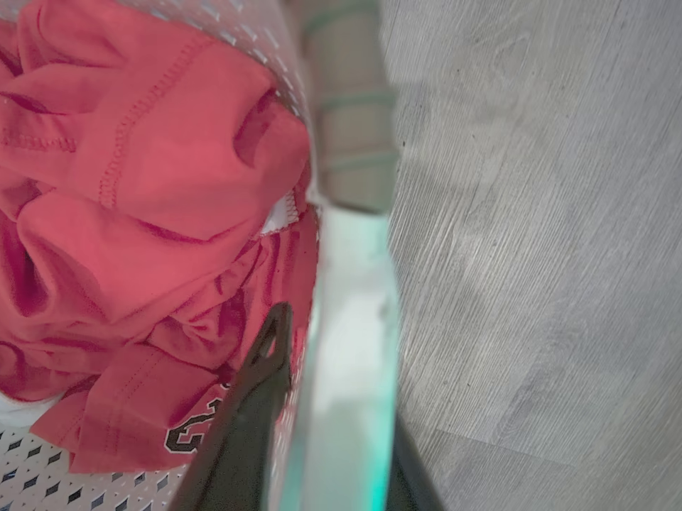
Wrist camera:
Prompt: What's the z-distance of pixel (549, 452) from the camera?
A) 301 mm
B) 622 mm
C) 432 mm
Response: C)

Prompt: Pixel (657, 103) closer than pixel (123, 308)?
A) Yes
B) No
Response: B)

Prompt: What's the camera's distance to pixel (484, 221)?
A) 246 mm
B) 378 mm
Response: B)

Prompt: Estimate the camera's range to pixel (562, 199).
A) 740 mm
B) 366 mm
C) 181 mm
D) 1495 mm
Response: B)

Prompt: distance from camera to pixel (614, 353)?
A) 257 mm
B) 164 mm
C) 402 mm
Response: C)

Prompt: Could you estimate how far pixel (439, 149) is from the camera?
A) 557 mm
B) 866 mm
C) 359 mm
Response: C)

Prompt: So how far is pixel (657, 103) from pixel (123, 308)?
A) 2034 mm
B) 762 mm
C) 466 mm
D) 1245 mm
Response: C)

